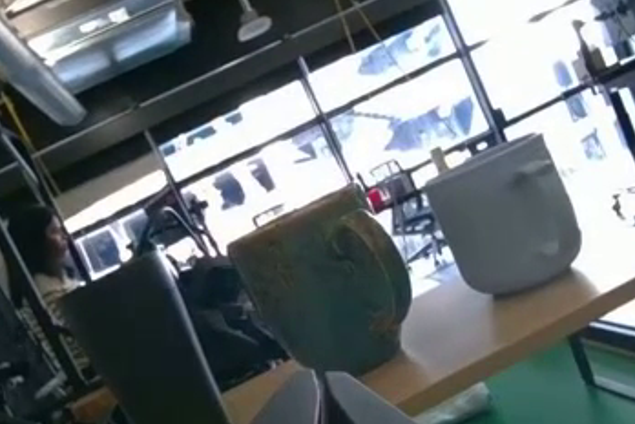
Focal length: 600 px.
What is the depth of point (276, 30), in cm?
397.8
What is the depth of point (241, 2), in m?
3.875
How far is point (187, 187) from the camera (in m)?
4.124
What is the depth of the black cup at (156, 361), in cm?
40.2
